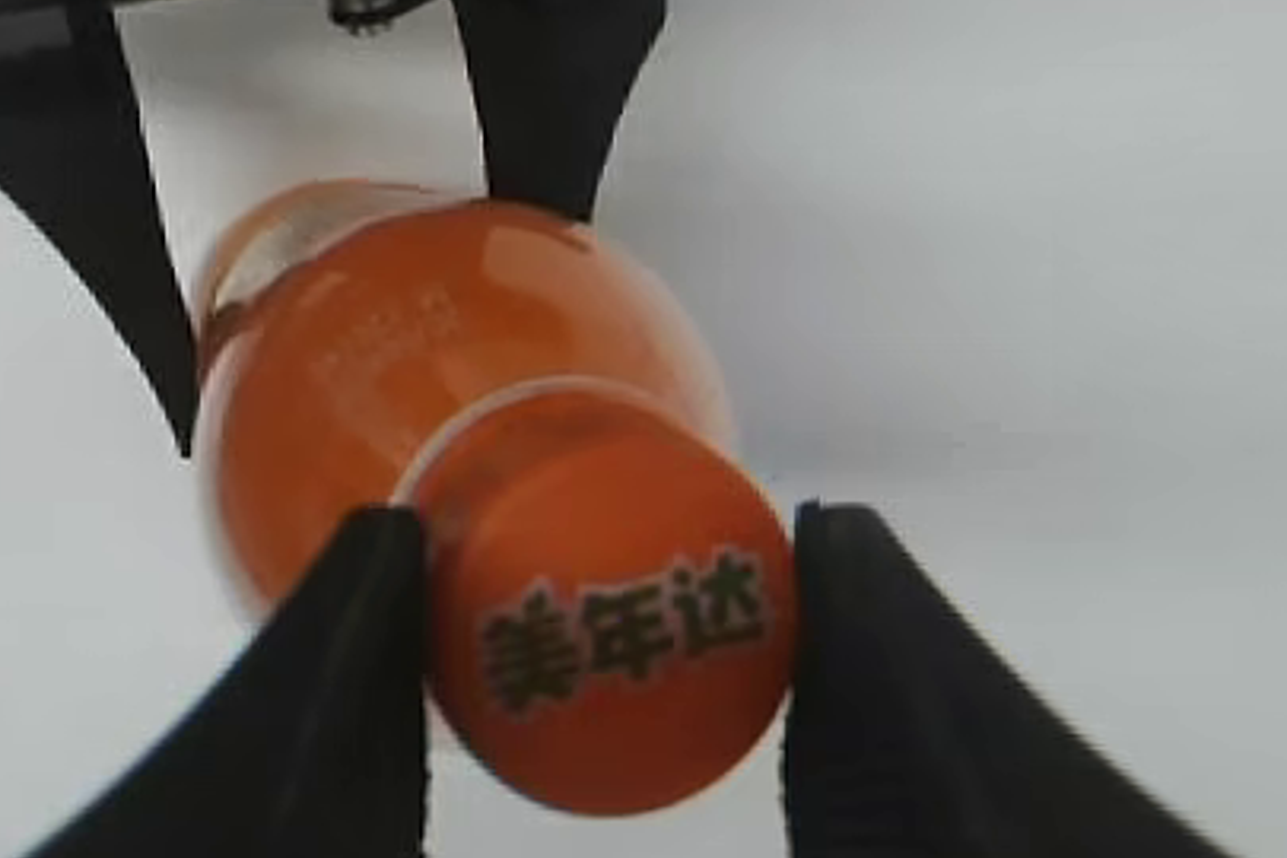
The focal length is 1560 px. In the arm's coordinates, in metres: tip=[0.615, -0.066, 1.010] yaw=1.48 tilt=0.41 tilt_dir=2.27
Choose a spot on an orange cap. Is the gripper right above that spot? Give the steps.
Orange cap: pixel (614, 630)
Spot straight below the gripper: (615, 638)
Offset right in the image ≈ -0.002 m
Offset up in the image ≈ 0.004 m
Image right, in the arm's axes = (cos(yaw), sin(yaw)) = (cos(1.48), sin(1.48)) = (0.091, 0.996)
Image up, in the arm's axes = (-sin(yaw), cos(yaw)) = (-0.996, 0.091)
Move = offset right × image right + offset up × image up = -0.002 × (0.091, 0.996) + 0.004 × (-0.996, 0.091) = (-0.004, -0.002) m
Target = tip + move = (0.615, -0.066) + (-0.004, -0.002) = (0.611, -0.068) m
Length of the move = √((-0.004)² + (-0.002)²) = 0.004 m
Lined up (within 0.02 m)? 0.004 < 0.02, so yes
